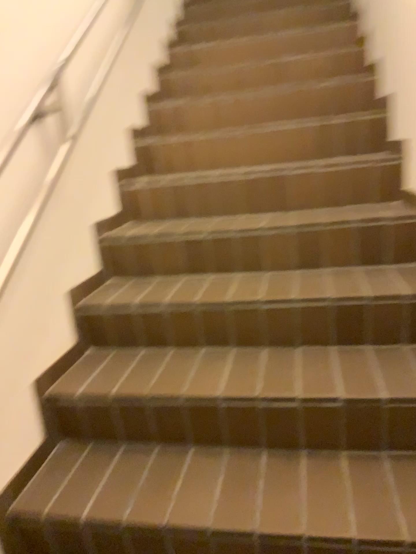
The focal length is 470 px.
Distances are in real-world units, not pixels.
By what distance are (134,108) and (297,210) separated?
962 mm

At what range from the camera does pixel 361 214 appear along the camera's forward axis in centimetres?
170

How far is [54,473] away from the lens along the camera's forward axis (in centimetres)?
129

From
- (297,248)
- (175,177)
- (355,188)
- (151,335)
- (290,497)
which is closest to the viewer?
(290,497)

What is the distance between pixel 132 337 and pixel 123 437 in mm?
351

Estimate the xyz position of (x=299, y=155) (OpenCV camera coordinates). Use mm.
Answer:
(407, -509, 2061)

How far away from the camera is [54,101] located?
59.4 inches

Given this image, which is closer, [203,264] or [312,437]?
[312,437]

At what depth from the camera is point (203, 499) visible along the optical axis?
1136mm

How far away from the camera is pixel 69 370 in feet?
4.90

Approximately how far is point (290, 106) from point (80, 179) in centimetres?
113

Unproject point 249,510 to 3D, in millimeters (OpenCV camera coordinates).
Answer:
(98, 560, 1088)

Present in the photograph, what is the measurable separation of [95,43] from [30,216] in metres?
0.89

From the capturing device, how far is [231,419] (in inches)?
51.1

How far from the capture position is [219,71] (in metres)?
2.69

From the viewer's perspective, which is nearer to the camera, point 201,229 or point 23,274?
point 23,274

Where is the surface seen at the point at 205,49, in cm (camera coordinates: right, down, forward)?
(-1, -137, 288)

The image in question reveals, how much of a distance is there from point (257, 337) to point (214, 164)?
100 cm

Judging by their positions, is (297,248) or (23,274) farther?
(297,248)

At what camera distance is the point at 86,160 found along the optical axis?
1723 mm

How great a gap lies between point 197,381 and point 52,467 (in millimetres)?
473

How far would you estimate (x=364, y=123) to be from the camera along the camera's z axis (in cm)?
205

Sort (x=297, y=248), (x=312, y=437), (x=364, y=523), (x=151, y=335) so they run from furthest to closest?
(x=297, y=248) > (x=151, y=335) > (x=312, y=437) > (x=364, y=523)
